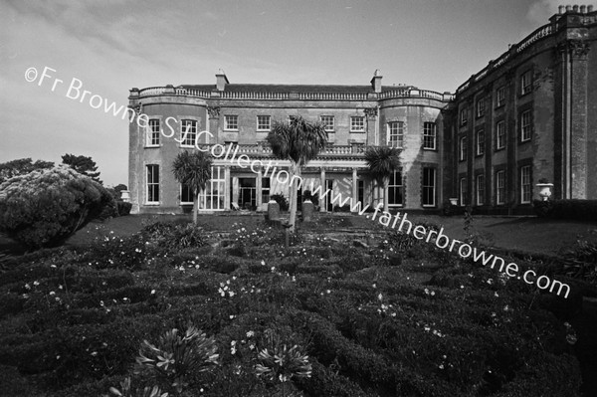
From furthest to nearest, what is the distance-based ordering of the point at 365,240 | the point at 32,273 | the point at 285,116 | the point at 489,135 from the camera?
the point at 285,116
the point at 489,135
the point at 365,240
the point at 32,273

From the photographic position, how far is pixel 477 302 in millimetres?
5766

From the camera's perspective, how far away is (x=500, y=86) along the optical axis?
24.8 meters

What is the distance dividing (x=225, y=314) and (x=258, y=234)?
8.40 metres

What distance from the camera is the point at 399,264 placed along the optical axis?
9203 millimetres

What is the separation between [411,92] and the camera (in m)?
30.0

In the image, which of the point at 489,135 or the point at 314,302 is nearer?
the point at 314,302

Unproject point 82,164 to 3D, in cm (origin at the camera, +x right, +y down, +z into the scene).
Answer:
(-3759, -588, 6175)

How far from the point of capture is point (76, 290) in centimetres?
639

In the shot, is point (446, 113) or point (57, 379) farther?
point (446, 113)

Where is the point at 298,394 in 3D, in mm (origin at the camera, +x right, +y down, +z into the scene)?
(-4, 1755, 3184)

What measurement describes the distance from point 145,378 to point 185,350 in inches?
54.8

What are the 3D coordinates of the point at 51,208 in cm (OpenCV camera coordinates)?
(-767, 31, 1103)

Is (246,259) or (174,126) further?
(174,126)

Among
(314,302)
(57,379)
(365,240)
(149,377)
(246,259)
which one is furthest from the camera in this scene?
(365,240)

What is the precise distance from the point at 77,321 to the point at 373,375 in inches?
150

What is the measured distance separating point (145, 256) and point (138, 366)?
25.7 ft

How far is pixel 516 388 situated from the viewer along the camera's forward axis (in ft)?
10.4

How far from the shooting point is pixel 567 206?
15.5m

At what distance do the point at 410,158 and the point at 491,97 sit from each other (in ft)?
24.0

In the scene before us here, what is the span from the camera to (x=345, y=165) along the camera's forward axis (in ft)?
89.0

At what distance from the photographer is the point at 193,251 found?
10.1 meters

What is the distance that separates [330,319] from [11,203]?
36.0 ft
